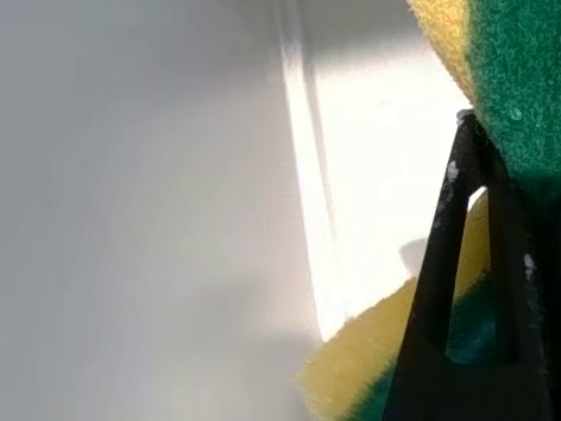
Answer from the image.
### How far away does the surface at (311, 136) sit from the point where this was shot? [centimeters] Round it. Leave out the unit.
55

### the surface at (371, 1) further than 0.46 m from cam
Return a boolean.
true

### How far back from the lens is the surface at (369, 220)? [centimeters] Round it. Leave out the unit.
52

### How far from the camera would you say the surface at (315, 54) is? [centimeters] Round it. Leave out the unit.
58

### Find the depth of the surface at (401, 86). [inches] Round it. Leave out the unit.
22

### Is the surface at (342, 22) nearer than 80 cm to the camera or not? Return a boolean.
true

